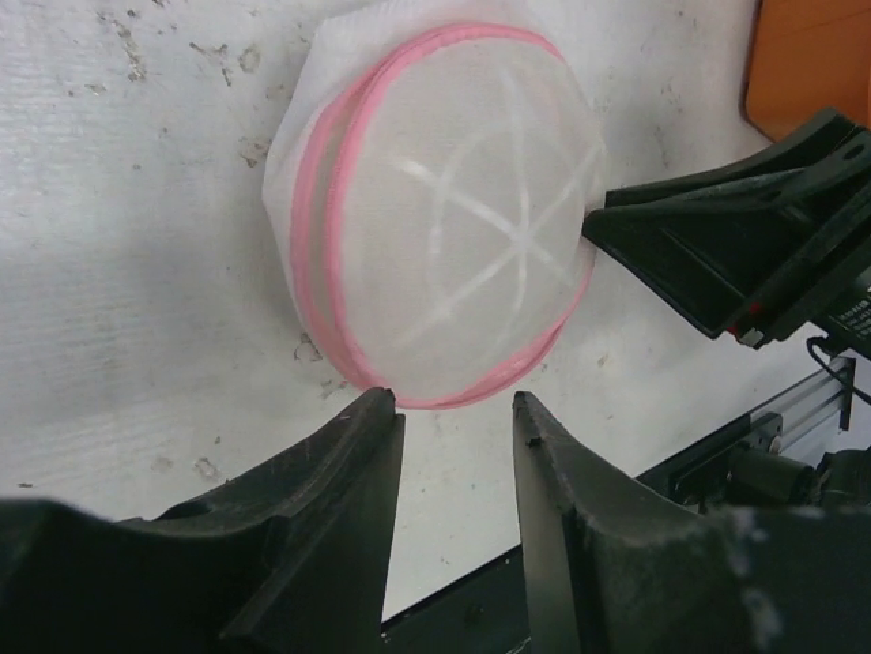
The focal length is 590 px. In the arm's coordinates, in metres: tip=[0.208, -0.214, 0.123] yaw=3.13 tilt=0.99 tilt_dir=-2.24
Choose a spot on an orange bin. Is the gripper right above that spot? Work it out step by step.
Orange bin: at (826, 41)
Where the gripper would land: (266, 342)
Error right in the picture ≈ 0.355 m
Error up in the picture ≈ 0.170 m
Picture right, in the arm's axes = (cos(yaw), sin(yaw)) = (cos(3.13), sin(3.13)) = (-1.000, 0.012)
Picture up, in the arm's axes = (-sin(yaw), cos(yaw)) = (-0.012, -1.000)
Move = error right × picture right + error up × picture up = 0.355 × (-1.000, 0.012) + 0.170 × (-0.012, -1.000) = (-0.357, -0.166) m
New position = tip + move = (0.208, -0.214) + (-0.357, -0.166) = (-0.149, -0.380) m
Length of the move = √((-0.357)² + (-0.166)²) = 0.394 m
Lined up (within 0.02 m)? 0.394 ≥ 0.02, so no
